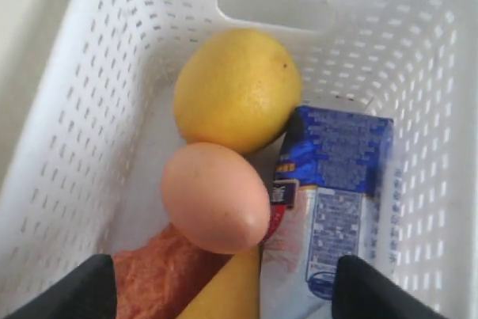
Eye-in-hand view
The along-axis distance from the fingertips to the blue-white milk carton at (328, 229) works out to 38 millimeters.
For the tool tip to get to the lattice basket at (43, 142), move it 64 millimeters left, 36 millimeters up and 32 millimeters forward.
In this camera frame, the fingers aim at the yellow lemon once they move up.
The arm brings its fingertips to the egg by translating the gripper 4 millimeters left, 9 millimeters up and 46 millimeters forward.
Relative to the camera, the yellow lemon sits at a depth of 170 millimeters.
